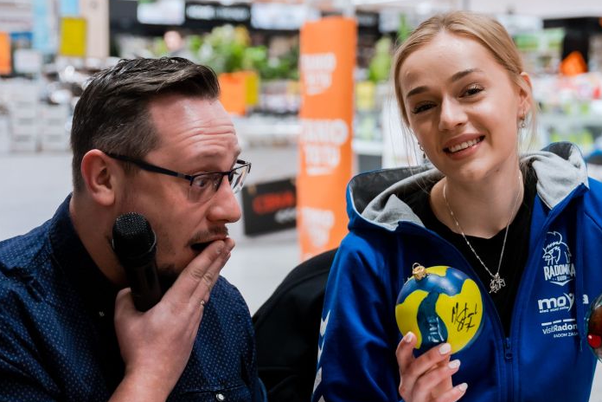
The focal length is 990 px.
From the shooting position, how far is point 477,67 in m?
1.85

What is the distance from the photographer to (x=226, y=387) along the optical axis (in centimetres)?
165

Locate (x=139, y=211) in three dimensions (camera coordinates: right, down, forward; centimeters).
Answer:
(-24, 2, 150)

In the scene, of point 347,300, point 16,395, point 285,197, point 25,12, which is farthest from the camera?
point 25,12

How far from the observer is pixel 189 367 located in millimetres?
1597

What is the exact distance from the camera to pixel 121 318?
145 cm

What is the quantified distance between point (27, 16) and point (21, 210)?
81.6 feet

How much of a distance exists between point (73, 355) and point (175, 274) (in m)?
0.19

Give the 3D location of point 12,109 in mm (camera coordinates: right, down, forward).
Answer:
(-2333, -740, 8326)

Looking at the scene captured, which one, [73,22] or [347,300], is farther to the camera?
[73,22]

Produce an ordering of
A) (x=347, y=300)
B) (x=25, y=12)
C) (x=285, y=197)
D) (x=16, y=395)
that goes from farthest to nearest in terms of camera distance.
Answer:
(x=25, y=12), (x=285, y=197), (x=347, y=300), (x=16, y=395)

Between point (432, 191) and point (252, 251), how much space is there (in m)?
6.58

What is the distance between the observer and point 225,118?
1.59 m

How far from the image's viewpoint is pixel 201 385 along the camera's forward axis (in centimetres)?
160

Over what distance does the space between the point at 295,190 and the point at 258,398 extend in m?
7.37

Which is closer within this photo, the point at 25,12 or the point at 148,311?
the point at 148,311

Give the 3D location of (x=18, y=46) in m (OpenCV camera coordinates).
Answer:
(-6.08, -3.34, 22.17)

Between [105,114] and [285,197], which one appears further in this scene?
[285,197]

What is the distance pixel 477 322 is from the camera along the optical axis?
1492mm

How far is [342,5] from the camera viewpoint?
8.71m

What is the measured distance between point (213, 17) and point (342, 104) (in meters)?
7.39

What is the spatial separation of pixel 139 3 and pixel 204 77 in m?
10.5

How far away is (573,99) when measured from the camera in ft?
36.3
